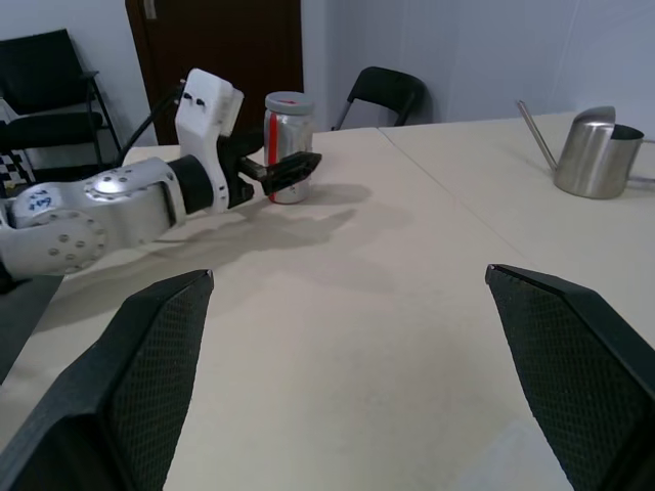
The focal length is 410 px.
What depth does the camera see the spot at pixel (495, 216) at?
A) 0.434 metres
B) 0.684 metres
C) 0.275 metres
A
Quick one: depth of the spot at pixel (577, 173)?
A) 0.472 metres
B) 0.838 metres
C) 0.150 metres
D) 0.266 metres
A
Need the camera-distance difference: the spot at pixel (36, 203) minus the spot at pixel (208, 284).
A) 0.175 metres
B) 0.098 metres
A
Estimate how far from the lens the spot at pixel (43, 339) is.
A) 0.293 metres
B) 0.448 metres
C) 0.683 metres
A
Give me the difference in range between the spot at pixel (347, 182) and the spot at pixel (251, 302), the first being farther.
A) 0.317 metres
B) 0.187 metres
B
